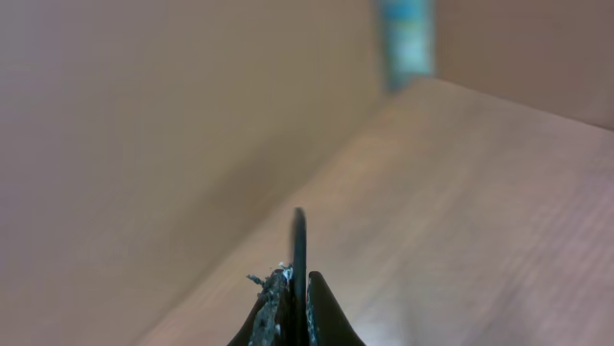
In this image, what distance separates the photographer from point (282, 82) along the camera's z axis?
33.9 centimetres

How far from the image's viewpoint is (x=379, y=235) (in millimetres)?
359

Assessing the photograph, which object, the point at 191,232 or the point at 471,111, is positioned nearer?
the point at 191,232

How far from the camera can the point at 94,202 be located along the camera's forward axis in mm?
269

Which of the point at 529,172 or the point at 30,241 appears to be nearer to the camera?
the point at 30,241

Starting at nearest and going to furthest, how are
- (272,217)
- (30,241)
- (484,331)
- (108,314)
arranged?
(30,241) → (484,331) → (108,314) → (272,217)

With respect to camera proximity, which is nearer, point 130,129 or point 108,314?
point 130,129

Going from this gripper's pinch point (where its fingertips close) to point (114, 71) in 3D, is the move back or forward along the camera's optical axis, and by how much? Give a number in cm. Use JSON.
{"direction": "forward", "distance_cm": 14.1}

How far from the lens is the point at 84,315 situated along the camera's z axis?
1.018 ft

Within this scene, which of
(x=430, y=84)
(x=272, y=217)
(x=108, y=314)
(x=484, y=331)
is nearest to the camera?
(x=484, y=331)

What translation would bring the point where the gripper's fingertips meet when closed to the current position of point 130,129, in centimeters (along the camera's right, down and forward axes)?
(-14.7, -7.0, 16.7)

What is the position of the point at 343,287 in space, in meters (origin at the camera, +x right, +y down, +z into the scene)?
(0.043, 0.127, 0.338)

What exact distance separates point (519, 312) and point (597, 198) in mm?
144

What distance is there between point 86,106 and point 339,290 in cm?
29.0

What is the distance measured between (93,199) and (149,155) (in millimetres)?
59

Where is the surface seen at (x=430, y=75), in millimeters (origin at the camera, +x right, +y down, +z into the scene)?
(197, -149, 484)

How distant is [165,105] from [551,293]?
379mm

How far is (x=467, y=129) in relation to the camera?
40.4 centimetres

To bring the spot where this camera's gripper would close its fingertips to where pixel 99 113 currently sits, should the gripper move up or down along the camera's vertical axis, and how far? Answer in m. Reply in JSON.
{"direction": "up", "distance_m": 0.080}

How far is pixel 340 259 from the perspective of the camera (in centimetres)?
35.8

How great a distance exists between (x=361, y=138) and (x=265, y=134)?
0.531 feet

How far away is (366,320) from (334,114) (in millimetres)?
247

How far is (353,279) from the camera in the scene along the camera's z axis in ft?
1.116

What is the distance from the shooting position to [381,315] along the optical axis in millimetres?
309

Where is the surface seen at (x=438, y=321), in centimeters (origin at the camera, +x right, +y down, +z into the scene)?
(12.6, 14.1, 29.0)

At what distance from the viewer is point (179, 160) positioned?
303mm

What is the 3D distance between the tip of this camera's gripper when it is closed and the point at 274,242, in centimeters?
31.3
